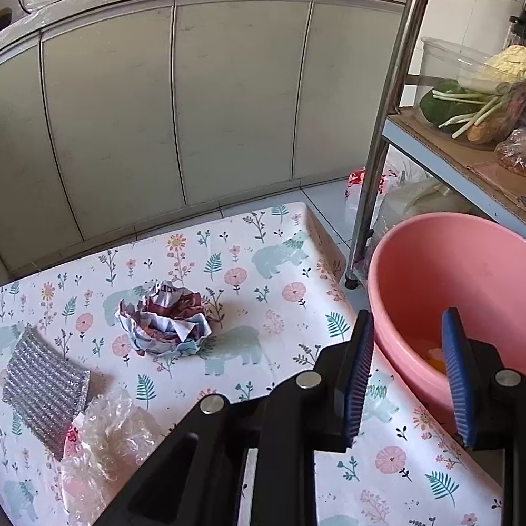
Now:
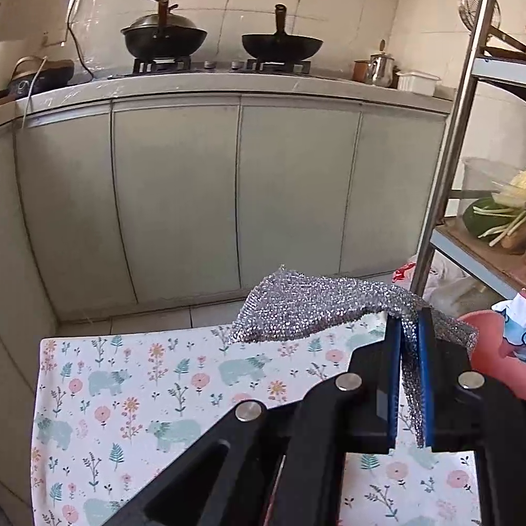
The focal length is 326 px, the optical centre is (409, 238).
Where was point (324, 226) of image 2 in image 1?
[273, 128]
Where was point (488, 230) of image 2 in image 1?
[451, 118]
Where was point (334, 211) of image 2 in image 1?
[283, 111]
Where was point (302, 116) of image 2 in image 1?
[244, 10]
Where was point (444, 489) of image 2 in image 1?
[371, 476]
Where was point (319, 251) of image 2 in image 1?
[268, 157]
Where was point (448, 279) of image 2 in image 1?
[409, 181]
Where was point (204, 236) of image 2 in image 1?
[142, 154]
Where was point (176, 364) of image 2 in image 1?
[65, 306]
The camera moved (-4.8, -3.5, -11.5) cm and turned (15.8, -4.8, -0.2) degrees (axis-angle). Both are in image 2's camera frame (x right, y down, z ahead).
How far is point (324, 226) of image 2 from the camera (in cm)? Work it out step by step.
In image 1: (273, 128)
Lens distortion: too large to triangulate
Estimated depth ≈ 114.1 cm
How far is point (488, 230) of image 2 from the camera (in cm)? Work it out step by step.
In image 1: (451, 118)
Lens distortion: too large to triangulate
Estimated depth ≈ 66.8 cm
